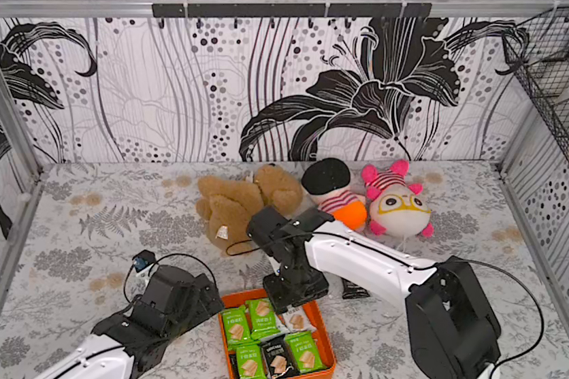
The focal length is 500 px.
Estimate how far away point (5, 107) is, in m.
1.103
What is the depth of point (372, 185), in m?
1.144
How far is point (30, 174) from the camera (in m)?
1.258
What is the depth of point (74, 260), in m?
1.066
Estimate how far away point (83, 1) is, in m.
0.943
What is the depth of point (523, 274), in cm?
104.1
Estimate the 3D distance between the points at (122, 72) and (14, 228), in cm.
45.6
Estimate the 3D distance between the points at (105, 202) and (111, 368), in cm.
66.5
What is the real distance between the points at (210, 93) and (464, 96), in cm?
57.7
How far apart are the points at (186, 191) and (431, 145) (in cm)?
61.5
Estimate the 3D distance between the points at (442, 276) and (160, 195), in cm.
74.5
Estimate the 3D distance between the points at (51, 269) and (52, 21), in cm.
50.4
